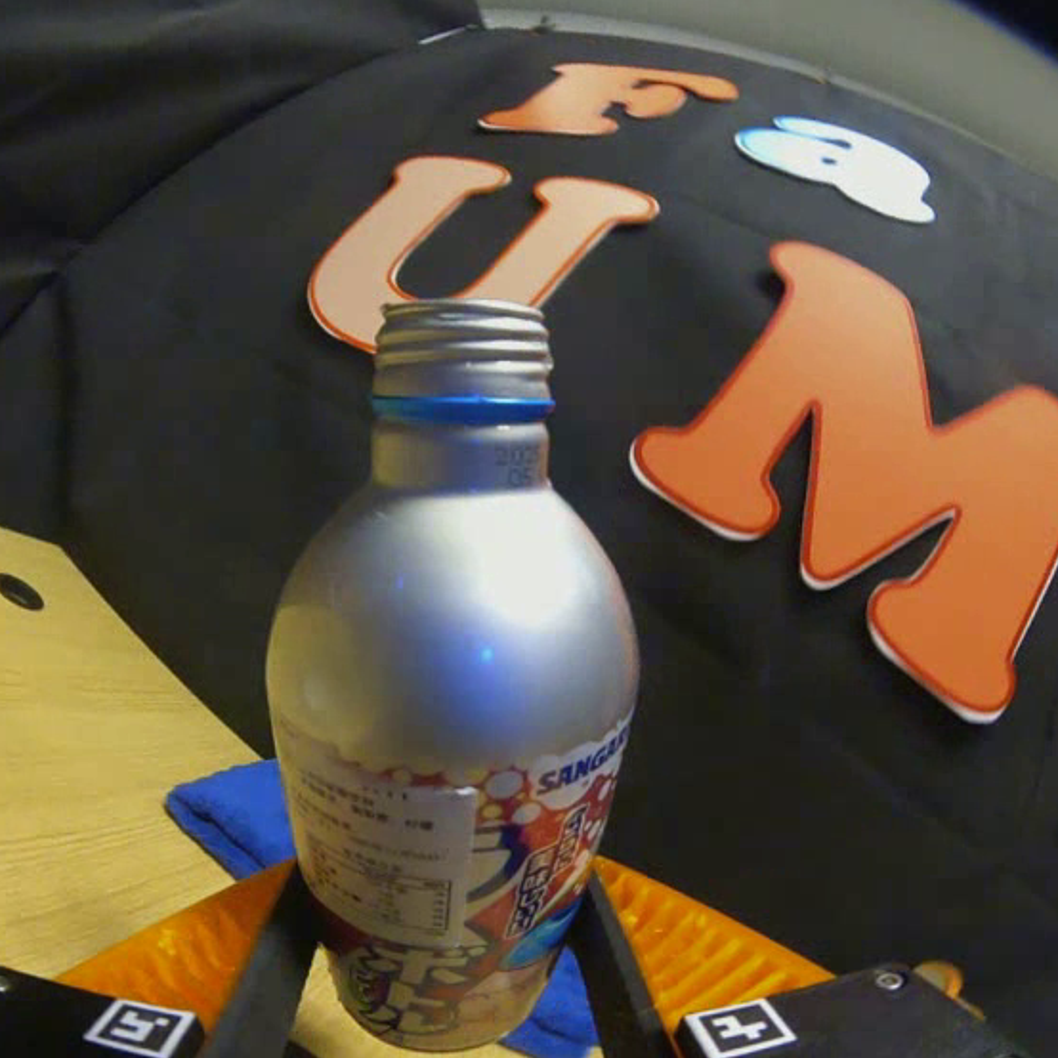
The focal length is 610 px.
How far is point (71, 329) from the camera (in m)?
0.509
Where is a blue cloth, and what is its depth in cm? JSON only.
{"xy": [226, 804], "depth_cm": 30.8}
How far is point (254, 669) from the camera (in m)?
0.492
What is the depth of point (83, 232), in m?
0.515
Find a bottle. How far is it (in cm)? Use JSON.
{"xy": [455, 633], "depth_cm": 7.6}
